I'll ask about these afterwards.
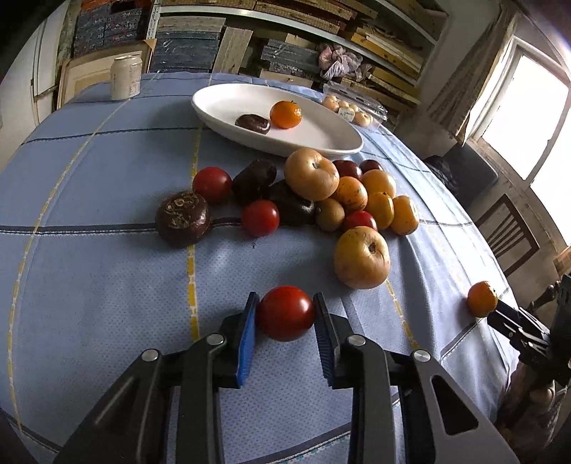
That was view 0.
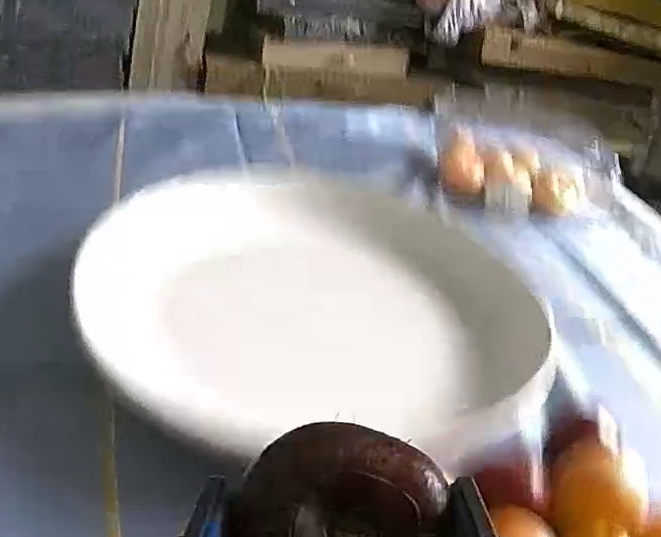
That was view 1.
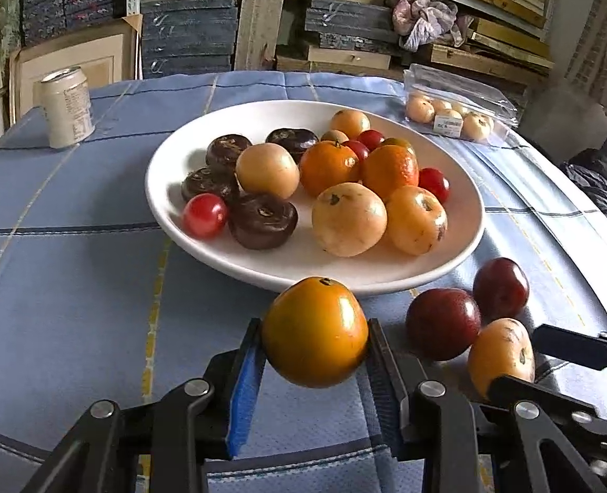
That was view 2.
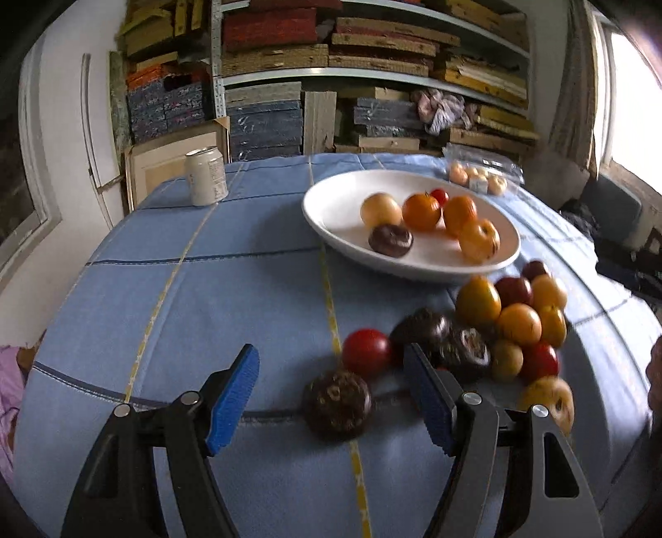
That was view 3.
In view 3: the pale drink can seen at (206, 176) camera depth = 327 millimeters
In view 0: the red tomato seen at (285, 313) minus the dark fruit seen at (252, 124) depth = -122 millimeters
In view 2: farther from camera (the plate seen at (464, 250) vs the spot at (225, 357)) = The plate seen at (464, 250)
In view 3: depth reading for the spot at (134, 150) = 945 millimeters
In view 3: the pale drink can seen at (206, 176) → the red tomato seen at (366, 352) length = 344 millimeters
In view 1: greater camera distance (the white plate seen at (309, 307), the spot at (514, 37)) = The spot at (514, 37)
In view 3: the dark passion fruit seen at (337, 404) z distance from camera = 120 millimeters
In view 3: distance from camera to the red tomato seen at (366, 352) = 141 millimeters
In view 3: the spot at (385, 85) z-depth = 1078 millimeters
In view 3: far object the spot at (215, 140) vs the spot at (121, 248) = The spot at (215, 140)
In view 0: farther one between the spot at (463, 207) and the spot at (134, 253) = The spot at (463, 207)
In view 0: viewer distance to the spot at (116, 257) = 116 millimeters
